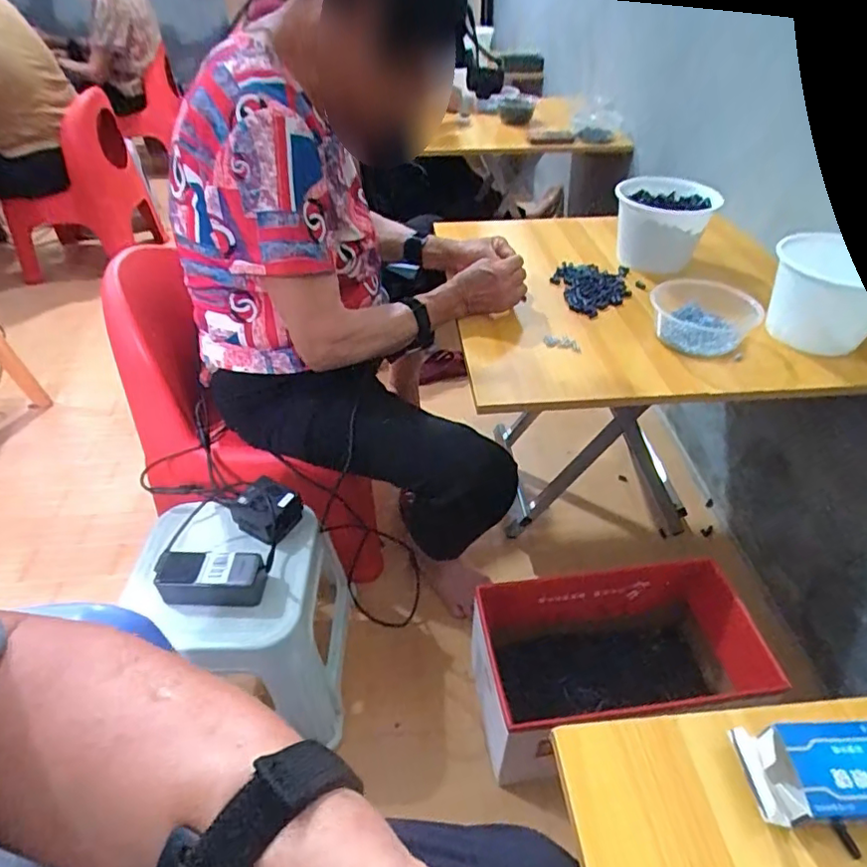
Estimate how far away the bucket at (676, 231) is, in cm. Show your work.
Edges: (617, 201), (724, 201)
Real size ≈ 18.3 cm
Size in the image = 724 − 617 = 107 px
Focal length ≈ 570 px
Depth = focal length × real size / size in the image = 570 × 18.3 / 107 = 97.5 cm
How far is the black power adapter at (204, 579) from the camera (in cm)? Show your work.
Edges: (154, 578), (266, 581)
Real size ≈ 15.4 cm
Size in the image = √((266 − 154)² + (581 − 578)²) = 112 px
Depth = focal length × real size / size in the image = 570 × 15.4 / 112 = 78.4 cm
